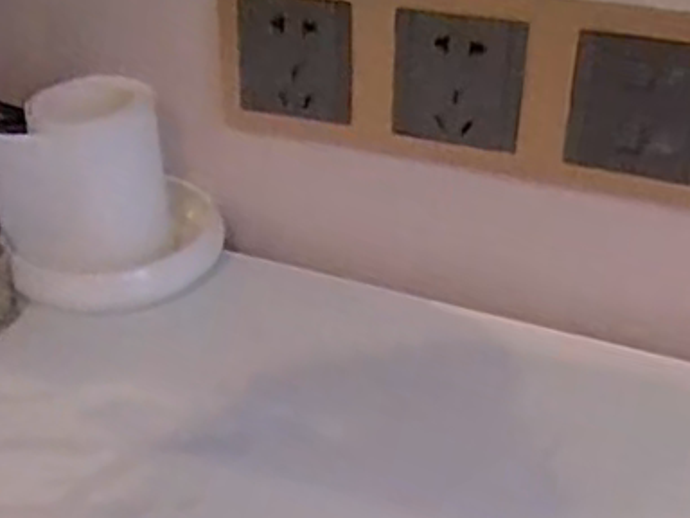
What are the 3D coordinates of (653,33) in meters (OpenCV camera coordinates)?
(0.131, -0.096, 0.456)

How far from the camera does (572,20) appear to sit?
466 millimetres

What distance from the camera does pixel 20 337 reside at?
0.521 m

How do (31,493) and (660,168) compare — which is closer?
(31,493)

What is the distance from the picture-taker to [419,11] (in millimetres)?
494

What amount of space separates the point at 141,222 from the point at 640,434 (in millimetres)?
271

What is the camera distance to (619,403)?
0.471 m

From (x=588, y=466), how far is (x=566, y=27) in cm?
19.0

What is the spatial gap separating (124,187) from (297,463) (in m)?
0.178

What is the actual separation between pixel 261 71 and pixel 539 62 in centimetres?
14.6

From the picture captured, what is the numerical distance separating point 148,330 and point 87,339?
0.102 ft

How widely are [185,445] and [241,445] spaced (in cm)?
2.5

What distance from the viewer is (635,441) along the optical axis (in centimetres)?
45.0

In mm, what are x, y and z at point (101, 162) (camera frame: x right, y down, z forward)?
(-122, -48, 521)

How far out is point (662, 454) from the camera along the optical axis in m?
0.444

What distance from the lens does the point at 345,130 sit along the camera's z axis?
53.8 cm

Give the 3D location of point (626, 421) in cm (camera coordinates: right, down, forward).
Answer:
(12.3, 7.1, 46.1)

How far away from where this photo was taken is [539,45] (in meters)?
0.477

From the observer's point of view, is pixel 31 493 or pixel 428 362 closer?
pixel 31 493

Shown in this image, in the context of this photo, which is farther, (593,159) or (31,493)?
(593,159)

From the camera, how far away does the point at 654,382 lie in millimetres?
485
